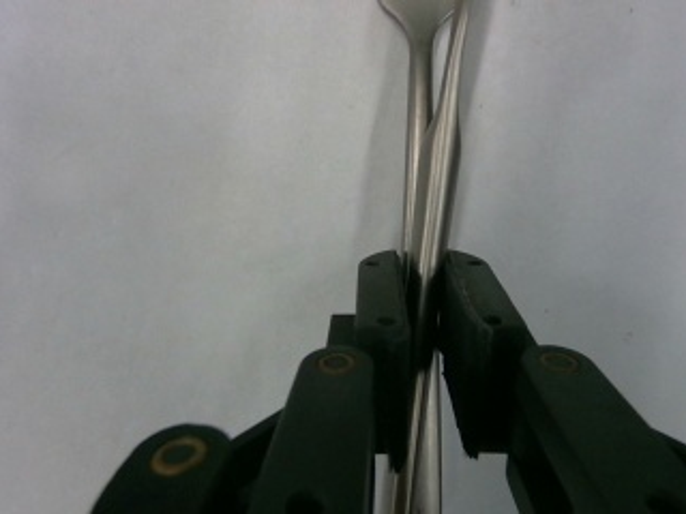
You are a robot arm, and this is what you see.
Q: i need the depth for the spot at pixel (562,114)
(Unit: cm) Format: JSON
A: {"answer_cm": 11.4}
Q: i need the depth for the spot at pixel (644,106)
(Unit: cm) Format: JSON
A: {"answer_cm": 11.2}
Q: i need the depth for the spot at pixel (13,450)
(Unit: cm) Format: JSON
A: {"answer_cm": 13.0}
Q: i need the depth for the spot at pixel (440,281)
(Unit: cm) Format: JSON
A: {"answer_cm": 9.8}
Q: i need the depth for the spot at pixel (614,185)
(Unit: cm) Format: JSON
A: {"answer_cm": 11.5}
Q: i need the depth for the spot at pixel (204,273)
(Unit: cm) Format: JSON
A: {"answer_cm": 12.3}
Q: Is the spot at pixel (133,425) less than 30 cm away from where the picture was taken? Format: JSON
A: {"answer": true}
